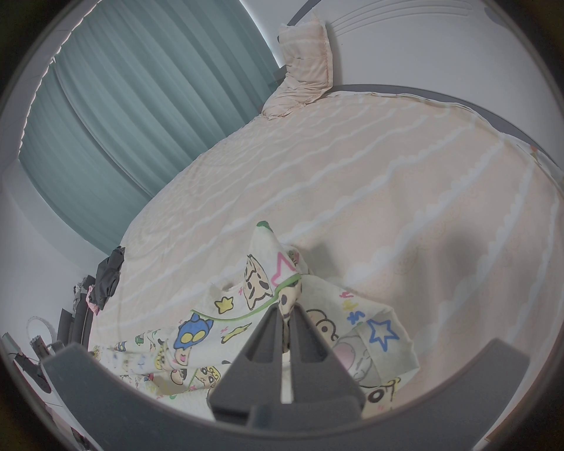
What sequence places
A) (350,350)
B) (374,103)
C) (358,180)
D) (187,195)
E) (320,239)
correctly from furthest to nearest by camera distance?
(187,195) → (374,103) → (358,180) → (320,239) → (350,350)

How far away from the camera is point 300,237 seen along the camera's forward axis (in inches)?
6.68

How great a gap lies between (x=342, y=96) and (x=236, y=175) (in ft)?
1.691

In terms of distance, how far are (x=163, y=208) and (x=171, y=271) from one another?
1.646 ft

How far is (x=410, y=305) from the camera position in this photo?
0.085 meters

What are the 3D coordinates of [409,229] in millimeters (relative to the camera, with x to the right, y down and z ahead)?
(120, 3, 118)

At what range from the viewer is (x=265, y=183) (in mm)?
274

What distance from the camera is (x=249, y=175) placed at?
12.85 inches

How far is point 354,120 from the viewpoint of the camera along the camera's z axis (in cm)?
29.3

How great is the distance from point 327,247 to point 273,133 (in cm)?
45.5

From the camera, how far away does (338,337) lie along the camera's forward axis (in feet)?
0.283

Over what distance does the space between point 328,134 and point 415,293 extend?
1.066 ft

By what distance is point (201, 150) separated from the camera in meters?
1.215

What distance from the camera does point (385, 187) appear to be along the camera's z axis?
0.155 metres

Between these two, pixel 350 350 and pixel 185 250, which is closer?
pixel 350 350

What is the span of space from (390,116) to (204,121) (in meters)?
1.378

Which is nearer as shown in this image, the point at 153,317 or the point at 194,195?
the point at 153,317

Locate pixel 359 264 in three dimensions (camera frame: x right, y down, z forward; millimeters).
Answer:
(69, 35, 123)

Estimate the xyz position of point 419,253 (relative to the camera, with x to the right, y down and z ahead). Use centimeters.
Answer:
(11.9, 2.4, 10.2)

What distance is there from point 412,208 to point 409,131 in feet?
0.617

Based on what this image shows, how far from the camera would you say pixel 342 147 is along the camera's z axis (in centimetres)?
24.2

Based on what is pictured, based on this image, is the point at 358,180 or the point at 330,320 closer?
the point at 330,320

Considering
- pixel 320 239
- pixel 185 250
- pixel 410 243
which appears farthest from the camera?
pixel 185 250
